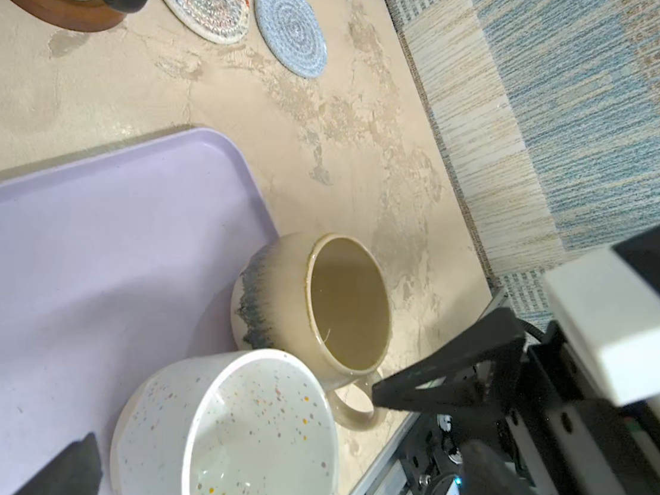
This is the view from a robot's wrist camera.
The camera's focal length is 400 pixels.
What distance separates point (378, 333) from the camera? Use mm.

280 mm

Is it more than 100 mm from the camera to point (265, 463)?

Yes

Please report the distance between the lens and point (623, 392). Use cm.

12.4 cm

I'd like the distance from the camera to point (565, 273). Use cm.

13.8 cm

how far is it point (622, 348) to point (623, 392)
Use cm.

1.6 cm

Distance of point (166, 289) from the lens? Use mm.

255 mm

